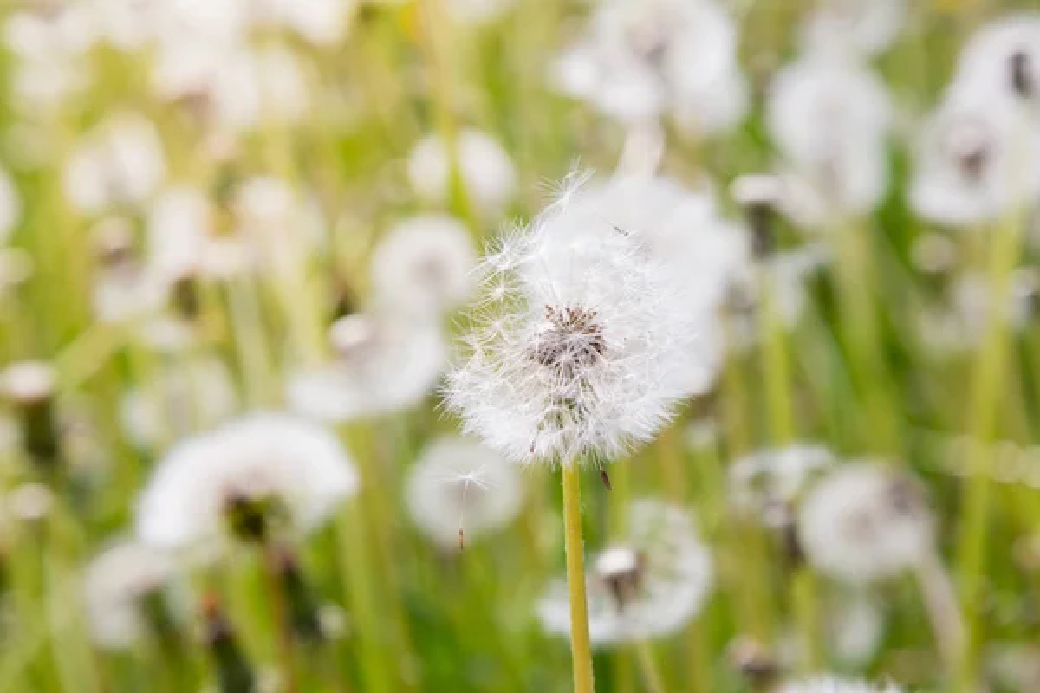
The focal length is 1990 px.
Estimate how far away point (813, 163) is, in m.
0.831
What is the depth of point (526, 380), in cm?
45.3
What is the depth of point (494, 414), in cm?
45.5
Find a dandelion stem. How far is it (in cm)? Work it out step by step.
Position in the image: (981, 433)
Opposite edges: (961, 686), (1009, 215)
Size in pixels = √((1009 - 961)² + (686 - 215)²) = 473 px
Real size ≈ 16.0 cm
Depth = focal length · real size / size in pixels = 1990 · 16.0 / 473 = 67.3 cm
